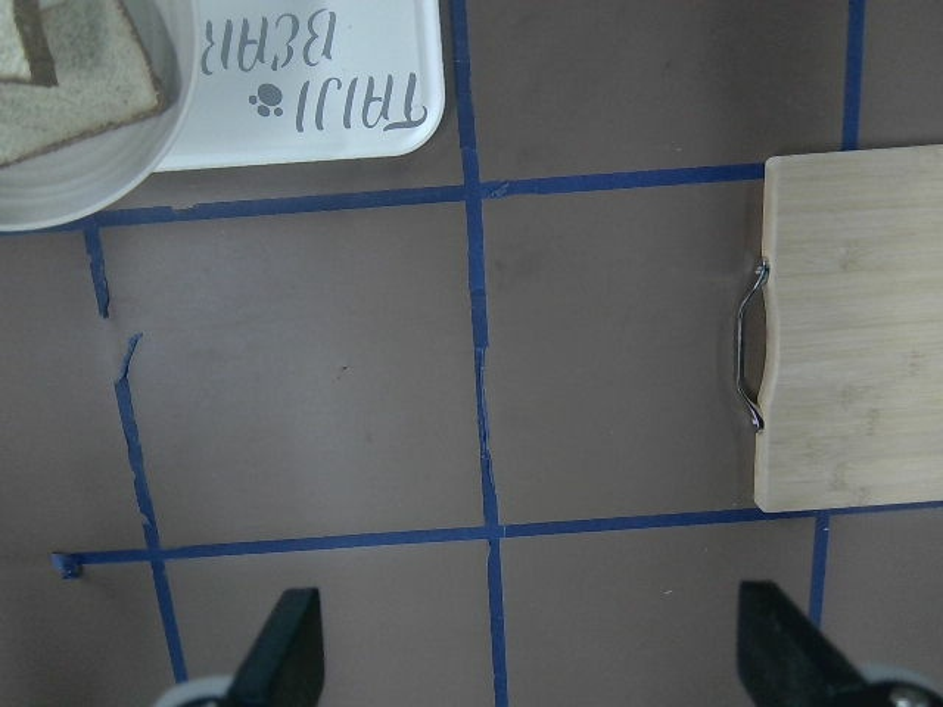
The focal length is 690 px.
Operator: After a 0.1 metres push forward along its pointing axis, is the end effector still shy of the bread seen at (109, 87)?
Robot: yes
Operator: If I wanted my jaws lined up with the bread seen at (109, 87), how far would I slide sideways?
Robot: 18.5 centimetres to the left
